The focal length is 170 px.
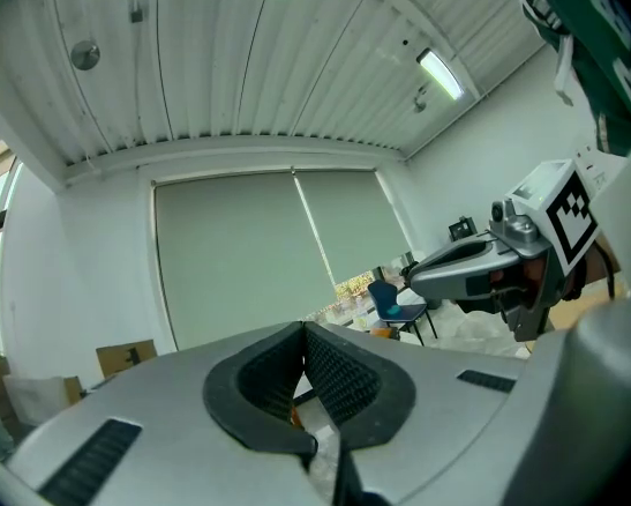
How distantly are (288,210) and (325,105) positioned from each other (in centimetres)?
151.8

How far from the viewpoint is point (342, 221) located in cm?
261.6

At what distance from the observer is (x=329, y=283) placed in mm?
2245

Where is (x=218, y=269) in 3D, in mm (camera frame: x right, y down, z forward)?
(-1025, 194, 1699)

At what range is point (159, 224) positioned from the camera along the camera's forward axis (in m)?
1.49

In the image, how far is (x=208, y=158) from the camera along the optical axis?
1.72 m

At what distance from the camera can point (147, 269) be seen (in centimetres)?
119.3

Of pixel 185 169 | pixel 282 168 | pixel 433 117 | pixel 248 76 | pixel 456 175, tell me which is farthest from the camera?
pixel 456 175

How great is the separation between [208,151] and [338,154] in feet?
6.73

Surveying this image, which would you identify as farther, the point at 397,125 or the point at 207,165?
the point at 397,125

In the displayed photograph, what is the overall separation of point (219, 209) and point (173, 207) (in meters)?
0.55

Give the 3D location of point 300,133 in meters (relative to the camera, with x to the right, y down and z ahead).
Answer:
(-0.200, -1.754, 2.214)

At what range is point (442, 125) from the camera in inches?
107.08

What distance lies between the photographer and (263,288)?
186.6 cm

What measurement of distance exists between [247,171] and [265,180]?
0.930 feet

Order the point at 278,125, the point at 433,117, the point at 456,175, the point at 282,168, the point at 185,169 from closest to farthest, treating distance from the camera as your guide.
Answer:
the point at 185,169 < the point at 278,125 < the point at 282,168 < the point at 433,117 < the point at 456,175

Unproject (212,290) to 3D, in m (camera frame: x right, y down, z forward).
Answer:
(-1.050, 0.407, 1.623)

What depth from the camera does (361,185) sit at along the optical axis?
120.90 inches

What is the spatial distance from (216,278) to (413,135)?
4590mm

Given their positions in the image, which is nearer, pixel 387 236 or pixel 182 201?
pixel 182 201

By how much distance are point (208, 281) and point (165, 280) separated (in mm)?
452

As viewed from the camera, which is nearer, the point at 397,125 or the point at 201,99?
the point at 201,99

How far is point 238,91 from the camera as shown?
124.3 centimetres
